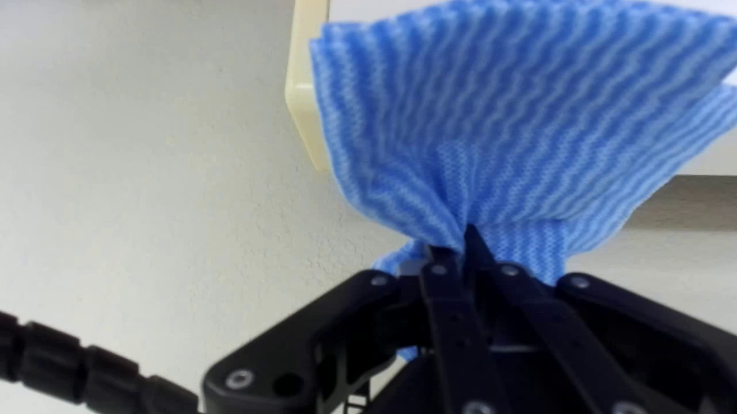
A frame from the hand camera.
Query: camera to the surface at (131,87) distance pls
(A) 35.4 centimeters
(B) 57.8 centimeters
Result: B
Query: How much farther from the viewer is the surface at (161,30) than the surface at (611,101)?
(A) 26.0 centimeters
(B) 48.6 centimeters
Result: B
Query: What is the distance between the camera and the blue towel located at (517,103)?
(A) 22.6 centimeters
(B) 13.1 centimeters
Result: B
